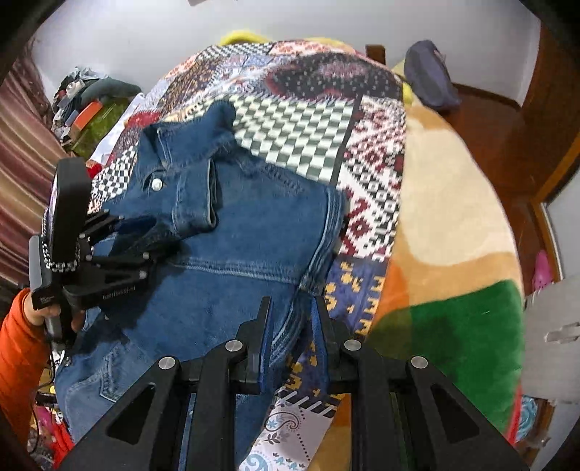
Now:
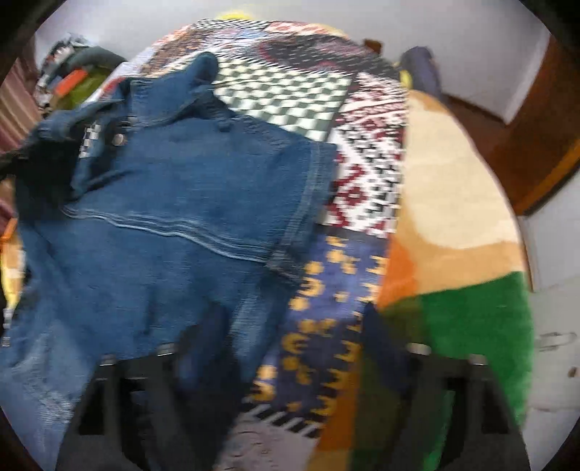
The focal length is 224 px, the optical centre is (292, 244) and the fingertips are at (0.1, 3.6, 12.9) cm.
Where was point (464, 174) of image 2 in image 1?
[457, 194]
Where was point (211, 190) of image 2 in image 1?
[247, 232]
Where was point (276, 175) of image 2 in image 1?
[299, 217]
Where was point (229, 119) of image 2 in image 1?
[253, 166]
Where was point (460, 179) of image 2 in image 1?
[453, 200]
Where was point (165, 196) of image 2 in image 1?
[209, 238]
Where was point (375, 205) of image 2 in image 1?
[378, 234]
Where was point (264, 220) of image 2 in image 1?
[292, 252]
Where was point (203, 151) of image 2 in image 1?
[233, 196]
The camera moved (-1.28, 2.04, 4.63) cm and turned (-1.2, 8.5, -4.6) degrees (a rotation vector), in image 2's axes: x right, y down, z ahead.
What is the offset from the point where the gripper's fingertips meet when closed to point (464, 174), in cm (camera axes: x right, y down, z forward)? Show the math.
Match in image 1: (457, 194)
Lens distortion: too large to triangulate
Depth ≈ 15.2 cm
Right of the camera ≈ 15.9 cm
Down from the camera ≈ -6.5 cm
Offset = (right, down, depth) − fingertips = (15.9, -6.5, 15.2) − (0.1, 3.6, 12.9) = (15.8, -10.1, 2.3) cm
Would closing now pinch that exact spot? no
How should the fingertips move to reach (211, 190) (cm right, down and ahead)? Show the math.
Match in image 1: (247, 232)
Lens distortion: too large to triangulate
Depth ≈ 15.9 cm
Right of the camera ≈ -6.1 cm
Down from the camera ≈ -4.1 cm
Offset = (right, down, depth) − fingertips = (-6.1, -4.1, 15.9) − (0.1, 3.6, 12.9) = (-6.2, -7.7, 3.0) cm
Would closing now pinch that exact spot? no
